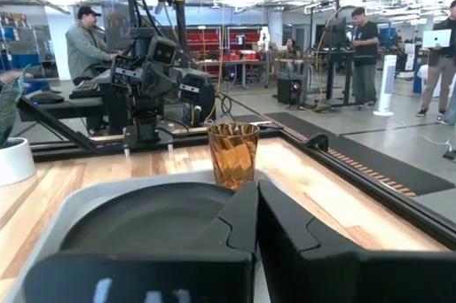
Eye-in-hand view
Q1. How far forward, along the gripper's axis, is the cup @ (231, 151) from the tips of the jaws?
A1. Estimated 33.6cm.

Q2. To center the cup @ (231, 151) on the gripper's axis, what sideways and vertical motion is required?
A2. It's 0.5cm left and 11.7cm down.

